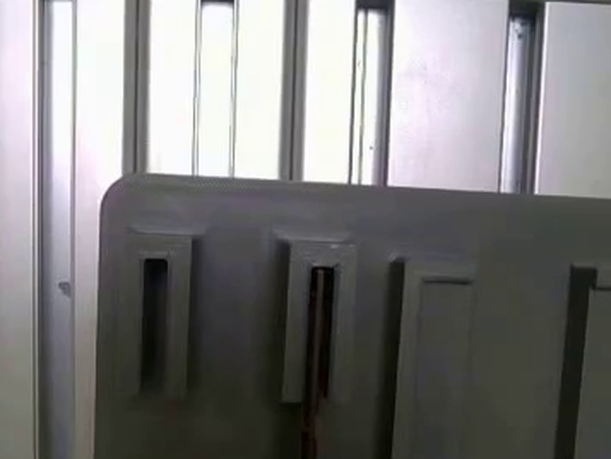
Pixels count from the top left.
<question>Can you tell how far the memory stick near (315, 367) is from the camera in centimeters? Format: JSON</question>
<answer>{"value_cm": 15.0}</answer>
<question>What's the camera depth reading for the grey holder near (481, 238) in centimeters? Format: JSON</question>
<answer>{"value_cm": 17.1}</answer>
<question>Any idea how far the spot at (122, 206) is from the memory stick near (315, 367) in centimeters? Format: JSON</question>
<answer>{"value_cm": 5.9}</answer>
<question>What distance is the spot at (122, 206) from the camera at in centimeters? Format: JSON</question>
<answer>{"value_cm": 16.0}</answer>
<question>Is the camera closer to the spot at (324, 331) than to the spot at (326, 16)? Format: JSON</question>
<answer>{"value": true}</answer>
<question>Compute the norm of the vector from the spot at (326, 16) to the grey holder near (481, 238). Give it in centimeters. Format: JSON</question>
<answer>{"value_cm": 6.8}</answer>
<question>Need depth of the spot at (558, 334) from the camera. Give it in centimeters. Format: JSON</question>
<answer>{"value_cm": 17.3}</answer>
